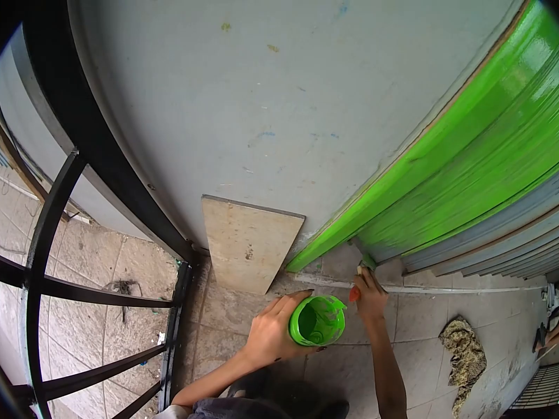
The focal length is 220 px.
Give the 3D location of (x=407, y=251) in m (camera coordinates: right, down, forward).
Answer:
(0.284, 0.092, 0.412)

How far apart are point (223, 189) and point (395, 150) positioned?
17.4cm

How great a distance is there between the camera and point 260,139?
0.15 meters

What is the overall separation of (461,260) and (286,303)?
544mm

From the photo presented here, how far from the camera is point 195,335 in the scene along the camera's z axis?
45.0cm

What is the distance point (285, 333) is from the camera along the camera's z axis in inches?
10.80

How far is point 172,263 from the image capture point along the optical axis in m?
0.52

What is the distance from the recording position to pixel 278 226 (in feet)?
0.90

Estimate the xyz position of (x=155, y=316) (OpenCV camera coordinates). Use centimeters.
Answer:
(-32.7, 27.5, 44.3)

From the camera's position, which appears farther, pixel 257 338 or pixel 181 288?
pixel 181 288

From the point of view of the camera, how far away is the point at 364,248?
21.15 inches

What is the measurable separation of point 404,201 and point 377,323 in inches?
10.55

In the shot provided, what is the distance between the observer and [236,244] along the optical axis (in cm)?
32.3

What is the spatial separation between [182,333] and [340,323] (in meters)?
0.40

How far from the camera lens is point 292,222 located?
0.27 metres

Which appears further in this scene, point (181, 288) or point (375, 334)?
point (181, 288)

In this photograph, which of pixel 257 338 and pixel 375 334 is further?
pixel 375 334

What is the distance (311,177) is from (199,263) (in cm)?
45.2

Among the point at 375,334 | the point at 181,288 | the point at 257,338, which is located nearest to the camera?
the point at 257,338

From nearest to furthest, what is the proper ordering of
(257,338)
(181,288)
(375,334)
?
1. (257,338)
2. (375,334)
3. (181,288)

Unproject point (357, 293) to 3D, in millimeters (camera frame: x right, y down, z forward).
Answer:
(164, 176, 407)

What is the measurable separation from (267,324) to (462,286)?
2.751ft

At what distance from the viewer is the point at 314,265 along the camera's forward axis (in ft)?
1.85
